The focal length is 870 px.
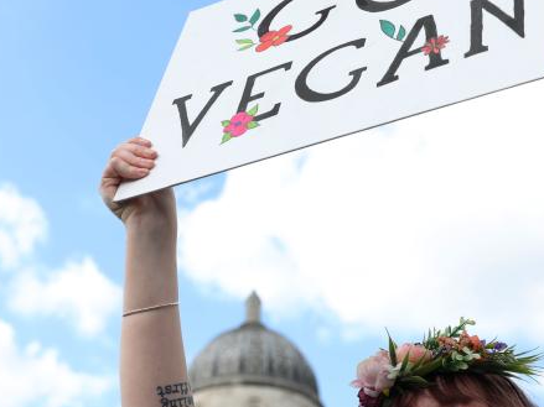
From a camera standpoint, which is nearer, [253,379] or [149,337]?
[149,337]

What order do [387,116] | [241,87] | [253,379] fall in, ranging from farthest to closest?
[253,379], [241,87], [387,116]

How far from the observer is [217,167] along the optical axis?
256 centimetres

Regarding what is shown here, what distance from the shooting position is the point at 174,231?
273cm

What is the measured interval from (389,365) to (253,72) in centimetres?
103

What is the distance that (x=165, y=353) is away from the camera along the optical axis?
2.52 meters

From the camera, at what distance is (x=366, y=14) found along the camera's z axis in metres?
2.73

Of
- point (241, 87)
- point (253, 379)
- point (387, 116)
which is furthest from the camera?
point (253, 379)

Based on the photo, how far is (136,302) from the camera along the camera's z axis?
8.42 ft

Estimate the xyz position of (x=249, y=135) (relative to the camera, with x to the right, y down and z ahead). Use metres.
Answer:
(-0.07, -0.20, 2.64)

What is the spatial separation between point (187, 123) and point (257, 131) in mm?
315

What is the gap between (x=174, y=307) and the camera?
2596 millimetres

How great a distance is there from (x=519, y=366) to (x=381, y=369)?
42 cm

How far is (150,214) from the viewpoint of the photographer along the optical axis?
2.69 metres

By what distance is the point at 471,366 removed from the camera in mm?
2507

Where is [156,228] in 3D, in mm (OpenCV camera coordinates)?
(-350, 77, 2680)

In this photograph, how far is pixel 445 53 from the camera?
94.0 inches

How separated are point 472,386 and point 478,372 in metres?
0.06

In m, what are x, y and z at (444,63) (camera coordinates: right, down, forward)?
(0.46, -0.38, 2.36)

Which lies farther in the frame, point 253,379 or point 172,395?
point 253,379

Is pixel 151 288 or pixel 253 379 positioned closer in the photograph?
pixel 151 288

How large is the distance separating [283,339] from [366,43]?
45.8 meters

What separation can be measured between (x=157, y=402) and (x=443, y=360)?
0.84 meters
